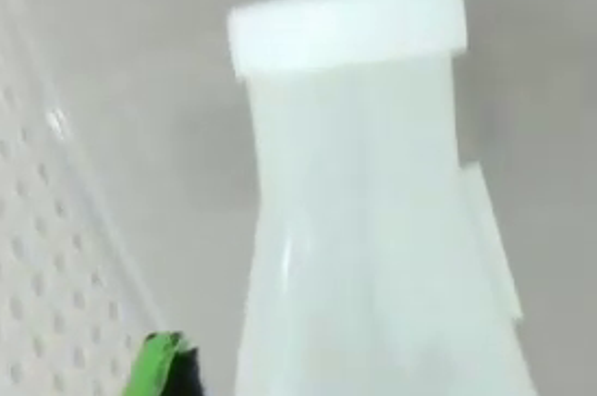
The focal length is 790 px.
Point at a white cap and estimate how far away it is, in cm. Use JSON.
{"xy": [406, 20], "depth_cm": 15.8}
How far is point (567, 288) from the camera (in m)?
0.227
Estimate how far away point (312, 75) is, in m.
0.159
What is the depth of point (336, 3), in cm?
15.4
